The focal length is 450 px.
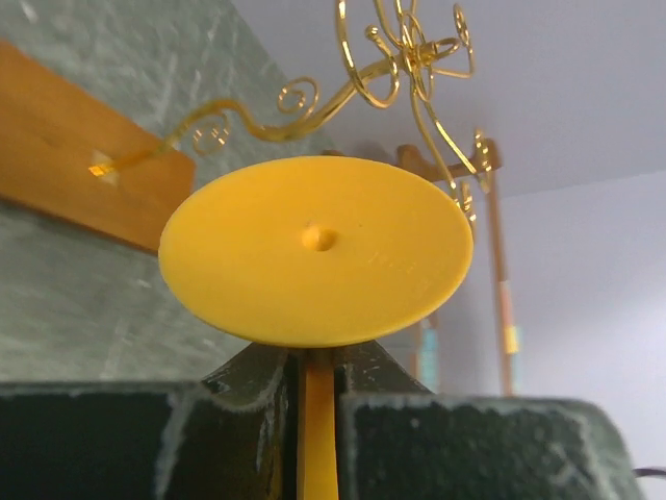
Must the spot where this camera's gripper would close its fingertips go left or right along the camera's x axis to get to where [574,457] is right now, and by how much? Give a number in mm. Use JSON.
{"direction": "right", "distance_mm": 19}

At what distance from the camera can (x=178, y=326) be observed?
0.494 m

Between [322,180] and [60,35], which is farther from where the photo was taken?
[60,35]

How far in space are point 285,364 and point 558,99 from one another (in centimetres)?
82.6

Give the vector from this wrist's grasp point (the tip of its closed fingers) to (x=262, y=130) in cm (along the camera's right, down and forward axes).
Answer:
(-4.9, -10.4, 17.7)

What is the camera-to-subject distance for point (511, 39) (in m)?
0.668

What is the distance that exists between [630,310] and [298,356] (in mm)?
917

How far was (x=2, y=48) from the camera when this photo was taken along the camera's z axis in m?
0.351

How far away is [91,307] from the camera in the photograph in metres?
0.406

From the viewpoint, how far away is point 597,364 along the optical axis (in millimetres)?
802

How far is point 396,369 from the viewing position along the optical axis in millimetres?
88

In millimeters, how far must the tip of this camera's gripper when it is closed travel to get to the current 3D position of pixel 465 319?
858

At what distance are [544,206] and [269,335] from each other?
3.347 feet

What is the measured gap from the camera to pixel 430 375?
76.3 cm

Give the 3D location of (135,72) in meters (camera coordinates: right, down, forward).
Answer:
(-0.212, -0.191, 0.487)

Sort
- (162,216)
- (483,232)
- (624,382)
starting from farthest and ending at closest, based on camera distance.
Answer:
(483,232), (624,382), (162,216)

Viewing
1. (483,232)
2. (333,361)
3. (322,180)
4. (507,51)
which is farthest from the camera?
(483,232)

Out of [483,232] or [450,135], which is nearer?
[450,135]

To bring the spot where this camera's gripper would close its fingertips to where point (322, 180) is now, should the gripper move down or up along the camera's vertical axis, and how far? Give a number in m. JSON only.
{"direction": "up", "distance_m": 0.038}

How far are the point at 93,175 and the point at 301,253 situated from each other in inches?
14.63

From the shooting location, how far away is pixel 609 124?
79.2cm

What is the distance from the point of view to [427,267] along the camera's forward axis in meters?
0.098

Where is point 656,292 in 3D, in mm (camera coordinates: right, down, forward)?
(601, 78, 809)

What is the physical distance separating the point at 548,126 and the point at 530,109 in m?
0.062

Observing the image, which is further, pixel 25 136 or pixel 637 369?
pixel 637 369

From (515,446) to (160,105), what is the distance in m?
0.553

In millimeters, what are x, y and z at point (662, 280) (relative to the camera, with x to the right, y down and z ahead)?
(615, 57, 812)
